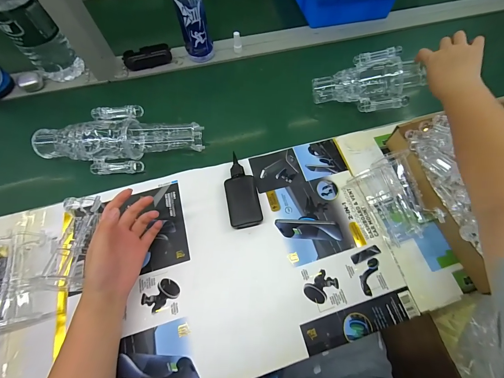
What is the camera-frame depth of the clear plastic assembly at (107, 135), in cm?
47.2
